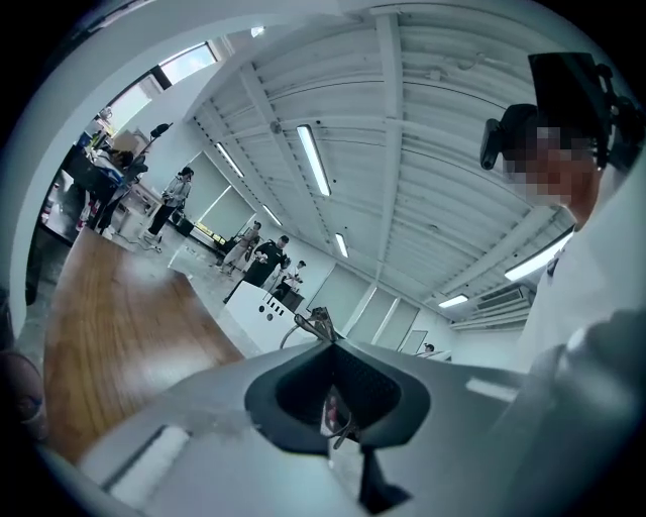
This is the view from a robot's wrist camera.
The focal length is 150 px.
Find the distance between the point at (209, 360) and the camera. Measure in m.

0.36 m

Which is more close to camera, the point at (403, 297) or the point at (312, 159)?

the point at (312, 159)

Let me know the depth of the point at (458, 301). Measure in m.

2.56 m

The point at (452, 185) is how far from the camera (m)?

1.39 m

what depth is the point at (326, 204) at
Measure in m.

3.37 m

Straight-line distance, the point at (452, 185) to the point at (458, 301) (m)?

2.44 m

Compute the depth of the point at (434, 277) in camera coordinates. Measure in m.

3.13 m

how far is the point at (434, 277) from the point at (209, 360) in real life
Measure in m.

3.98 m

